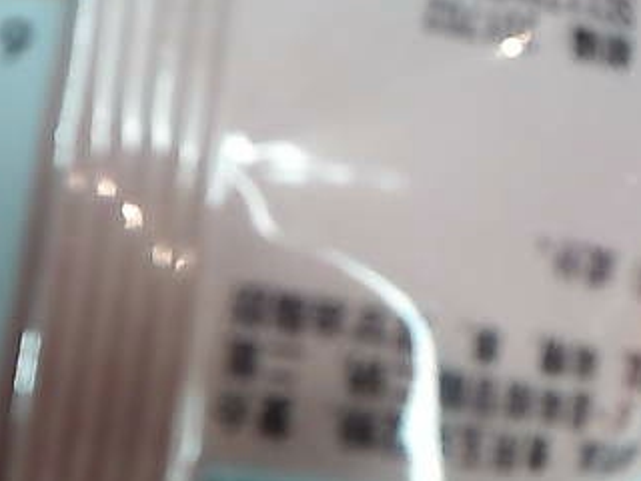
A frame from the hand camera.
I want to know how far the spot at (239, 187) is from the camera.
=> 1.9in or so.
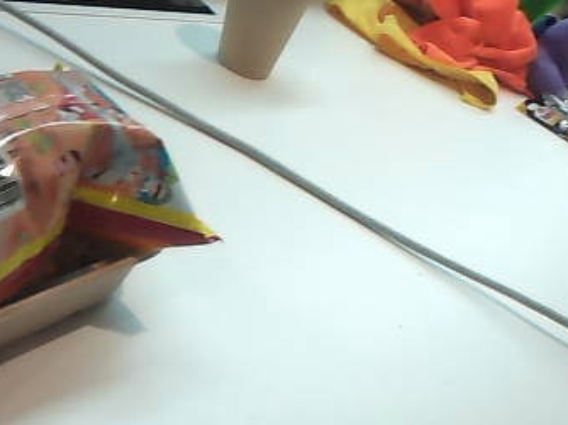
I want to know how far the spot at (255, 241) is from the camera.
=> 20.4in or so.
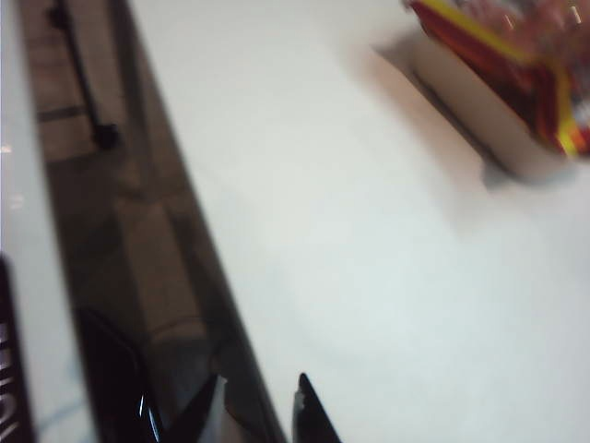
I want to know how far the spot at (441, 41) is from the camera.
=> 12.1in or so.
